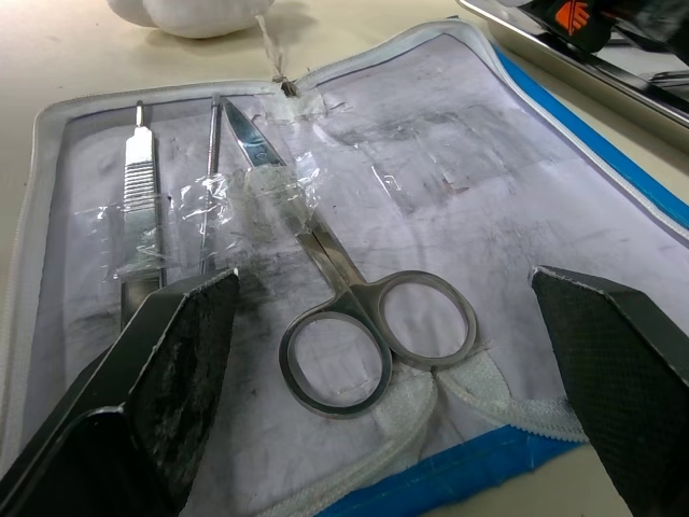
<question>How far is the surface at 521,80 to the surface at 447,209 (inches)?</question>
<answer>3.6 in</answer>
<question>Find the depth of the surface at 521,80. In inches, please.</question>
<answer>6.9 in</answer>
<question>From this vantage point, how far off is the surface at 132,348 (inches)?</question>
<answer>2.4 in</answer>
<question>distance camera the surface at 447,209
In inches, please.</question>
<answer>4.9 in</answer>
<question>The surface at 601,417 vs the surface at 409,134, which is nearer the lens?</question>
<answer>The surface at 601,417</answer>
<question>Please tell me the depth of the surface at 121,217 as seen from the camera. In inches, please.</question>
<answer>4.6 in</answer>
